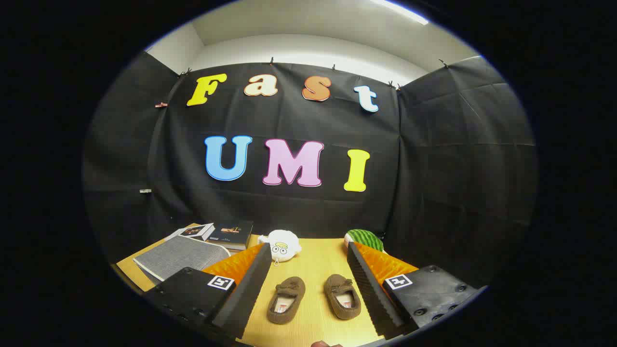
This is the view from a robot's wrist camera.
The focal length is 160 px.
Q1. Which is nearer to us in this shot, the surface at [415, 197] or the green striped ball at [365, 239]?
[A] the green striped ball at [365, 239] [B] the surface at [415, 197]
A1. A

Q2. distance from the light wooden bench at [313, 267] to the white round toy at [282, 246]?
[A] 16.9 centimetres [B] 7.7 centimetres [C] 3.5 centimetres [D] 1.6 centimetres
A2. A

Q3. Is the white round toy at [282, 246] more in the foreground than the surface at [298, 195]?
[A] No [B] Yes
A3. B

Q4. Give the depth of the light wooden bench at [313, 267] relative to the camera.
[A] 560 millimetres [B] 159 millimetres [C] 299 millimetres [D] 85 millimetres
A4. A

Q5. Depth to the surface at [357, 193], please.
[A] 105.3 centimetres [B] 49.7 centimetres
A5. A

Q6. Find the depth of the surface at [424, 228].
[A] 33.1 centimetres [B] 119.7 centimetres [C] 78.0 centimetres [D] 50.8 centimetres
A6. C

